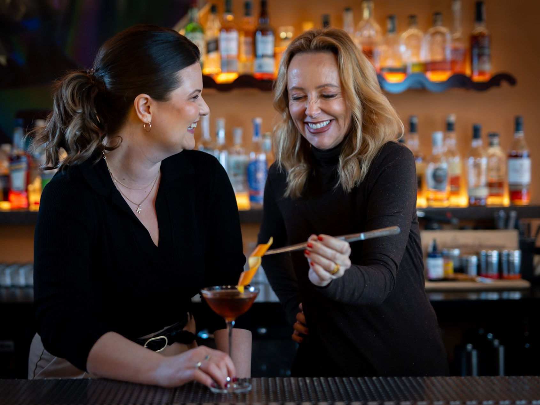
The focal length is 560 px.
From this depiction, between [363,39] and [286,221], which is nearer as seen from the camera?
[286,221]

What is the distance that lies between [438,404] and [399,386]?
0.36ft

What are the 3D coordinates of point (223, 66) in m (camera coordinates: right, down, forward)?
(-0.22, -0.63, 2.61)

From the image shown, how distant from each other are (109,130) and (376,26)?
170 cm

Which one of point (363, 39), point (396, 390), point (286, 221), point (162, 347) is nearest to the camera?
point (396, 390)

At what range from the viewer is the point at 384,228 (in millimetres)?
1255

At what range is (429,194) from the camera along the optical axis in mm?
2705

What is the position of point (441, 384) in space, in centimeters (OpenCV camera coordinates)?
(34, 36, 111)

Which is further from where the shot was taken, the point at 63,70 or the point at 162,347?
the point at 63,70

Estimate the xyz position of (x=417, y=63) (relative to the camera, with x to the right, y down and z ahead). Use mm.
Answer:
(692, -652, 2659)

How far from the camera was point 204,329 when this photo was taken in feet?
7.77

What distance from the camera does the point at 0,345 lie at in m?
2.36

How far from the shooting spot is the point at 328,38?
1.48 m

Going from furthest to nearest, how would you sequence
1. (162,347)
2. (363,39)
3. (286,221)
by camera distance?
(363,39) > (286,221) > (162,347)

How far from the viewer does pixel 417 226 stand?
59.5 inches

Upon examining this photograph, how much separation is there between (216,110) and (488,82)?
1303 millimetres

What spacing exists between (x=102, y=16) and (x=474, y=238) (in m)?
2.13

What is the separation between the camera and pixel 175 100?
1.40 meters

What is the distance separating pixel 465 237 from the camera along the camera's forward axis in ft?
8.93

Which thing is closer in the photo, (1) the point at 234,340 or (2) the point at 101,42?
(1) the point at 234,340

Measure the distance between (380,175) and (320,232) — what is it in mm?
235

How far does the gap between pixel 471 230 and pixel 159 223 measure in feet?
5.91

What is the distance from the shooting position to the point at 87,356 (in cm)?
112
